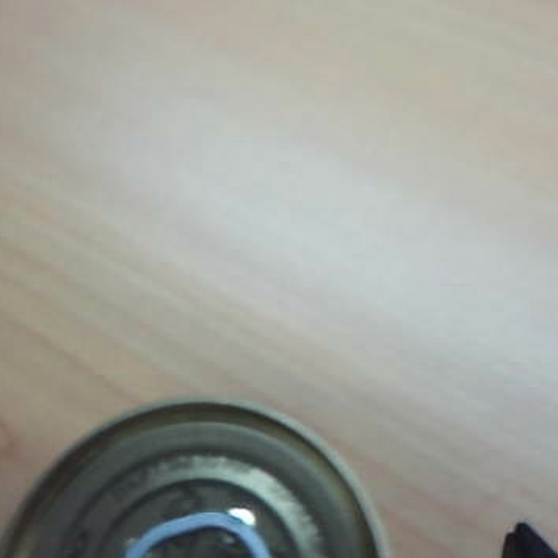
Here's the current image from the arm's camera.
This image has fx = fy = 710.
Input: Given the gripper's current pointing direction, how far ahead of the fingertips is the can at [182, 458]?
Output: 1.4 cm
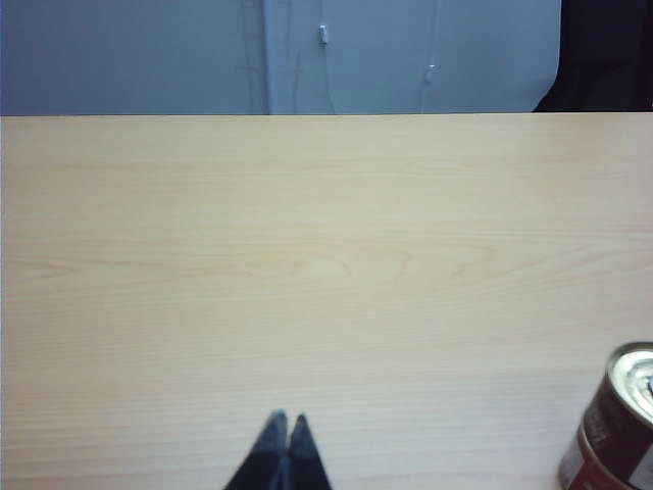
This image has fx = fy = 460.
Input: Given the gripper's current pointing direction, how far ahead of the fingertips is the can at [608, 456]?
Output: 6.2 cm
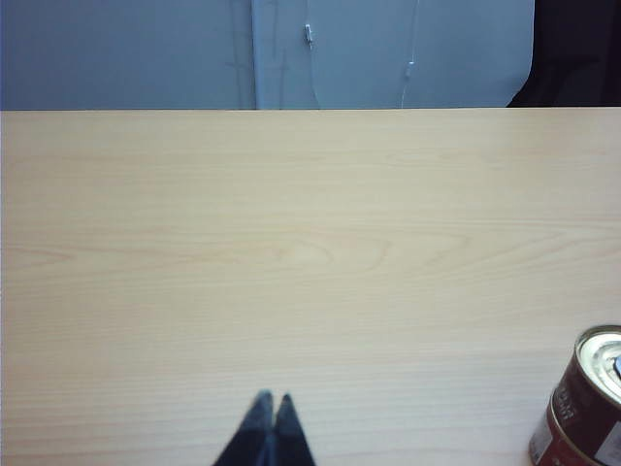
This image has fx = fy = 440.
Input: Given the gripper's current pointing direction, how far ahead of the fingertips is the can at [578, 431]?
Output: 6.3 cm
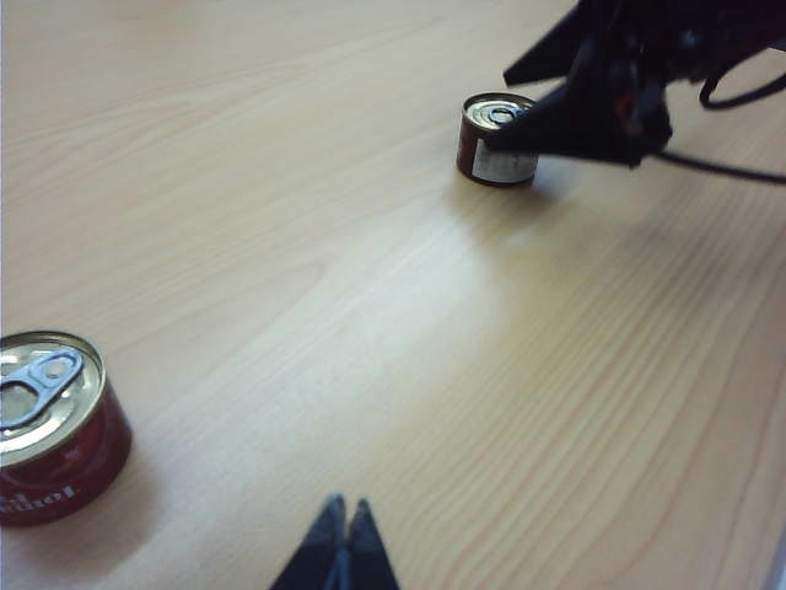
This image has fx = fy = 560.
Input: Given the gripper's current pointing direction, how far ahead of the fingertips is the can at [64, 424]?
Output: 6.6 cm
